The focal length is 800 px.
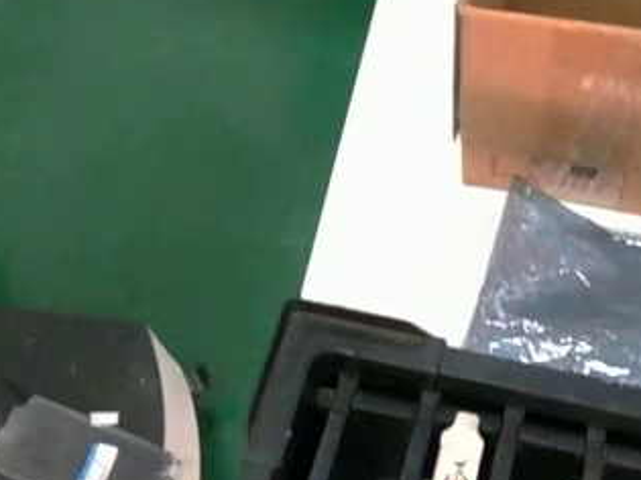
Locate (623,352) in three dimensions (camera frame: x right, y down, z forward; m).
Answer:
(0.188, 0.069, 0.475)

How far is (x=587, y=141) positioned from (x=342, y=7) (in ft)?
4.239

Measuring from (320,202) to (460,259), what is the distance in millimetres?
928

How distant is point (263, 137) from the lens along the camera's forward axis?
1568 mm

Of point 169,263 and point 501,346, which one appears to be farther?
point 169,263

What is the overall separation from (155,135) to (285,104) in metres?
0.255

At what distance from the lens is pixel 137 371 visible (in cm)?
104.2

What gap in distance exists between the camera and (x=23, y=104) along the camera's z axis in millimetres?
1693

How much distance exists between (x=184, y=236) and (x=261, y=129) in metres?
0.266

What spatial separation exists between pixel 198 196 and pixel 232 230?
0.105m

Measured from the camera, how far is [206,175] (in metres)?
1.540

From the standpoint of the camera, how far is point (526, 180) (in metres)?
0.547

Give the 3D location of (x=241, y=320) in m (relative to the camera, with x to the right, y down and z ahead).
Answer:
(-0.132, 0.138, 1.370)

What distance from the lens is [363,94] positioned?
636 millimetres

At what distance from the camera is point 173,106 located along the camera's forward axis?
1.637 metres

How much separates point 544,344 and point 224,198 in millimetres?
1073

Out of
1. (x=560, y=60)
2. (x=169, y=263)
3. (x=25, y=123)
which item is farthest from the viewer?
(x=25, y=123)

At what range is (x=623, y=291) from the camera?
0.503 metres

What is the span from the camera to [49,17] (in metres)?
1.813

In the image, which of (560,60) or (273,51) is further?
(273,51)

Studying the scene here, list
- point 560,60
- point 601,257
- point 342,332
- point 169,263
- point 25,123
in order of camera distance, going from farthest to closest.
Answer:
point 25,123
point 169,263
point 601,257
point 560,60
point 342,332

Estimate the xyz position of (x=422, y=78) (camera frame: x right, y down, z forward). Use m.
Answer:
(0.081, -0.125, 0.637)

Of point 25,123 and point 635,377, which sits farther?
point 25,123
